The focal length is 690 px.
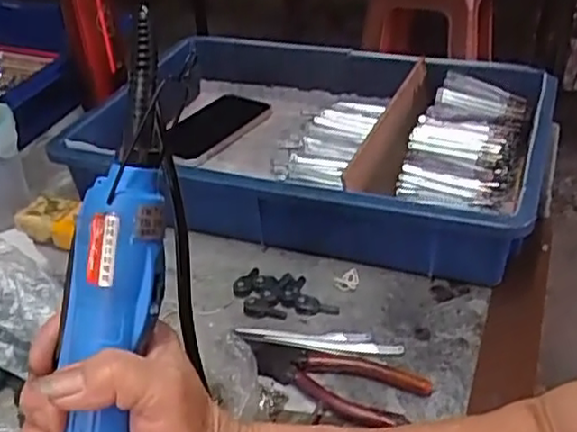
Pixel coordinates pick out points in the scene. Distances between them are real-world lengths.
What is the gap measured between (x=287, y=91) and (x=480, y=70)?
203mm

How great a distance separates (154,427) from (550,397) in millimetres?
204

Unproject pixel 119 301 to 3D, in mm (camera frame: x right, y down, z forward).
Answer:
(-72, 36, 294)

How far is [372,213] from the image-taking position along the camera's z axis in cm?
51.1

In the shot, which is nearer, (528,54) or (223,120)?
(223,120)

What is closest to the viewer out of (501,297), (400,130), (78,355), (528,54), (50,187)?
(78,355)

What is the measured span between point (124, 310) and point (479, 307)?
1.019 feet

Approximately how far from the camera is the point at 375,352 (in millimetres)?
492

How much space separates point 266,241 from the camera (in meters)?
0.591

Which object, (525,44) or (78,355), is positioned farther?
(525,44)

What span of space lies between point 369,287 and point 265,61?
1.011ft

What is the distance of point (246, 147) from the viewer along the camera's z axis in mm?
712

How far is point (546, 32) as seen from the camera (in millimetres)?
1603

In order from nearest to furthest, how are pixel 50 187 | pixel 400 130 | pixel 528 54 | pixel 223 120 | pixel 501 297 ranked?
pixel 501 297
pixel 400 130
pixel 50 187
pixel 223 120
pixel 528 54

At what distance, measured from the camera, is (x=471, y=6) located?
145.6 centimetres

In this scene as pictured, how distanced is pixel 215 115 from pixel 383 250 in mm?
319

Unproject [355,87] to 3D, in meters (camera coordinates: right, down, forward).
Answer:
(0.071, -0.136, 0.724)

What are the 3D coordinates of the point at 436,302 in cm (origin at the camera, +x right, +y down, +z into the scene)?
(11.4, 6.7, 52.7)

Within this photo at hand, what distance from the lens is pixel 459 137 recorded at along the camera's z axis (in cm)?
62.9

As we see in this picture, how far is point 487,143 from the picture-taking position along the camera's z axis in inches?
24.45

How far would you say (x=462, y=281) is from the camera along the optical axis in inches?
21.09

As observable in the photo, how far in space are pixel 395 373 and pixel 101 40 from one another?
48.1 centimetres

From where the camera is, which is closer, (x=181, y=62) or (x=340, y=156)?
(x=340, y=156)
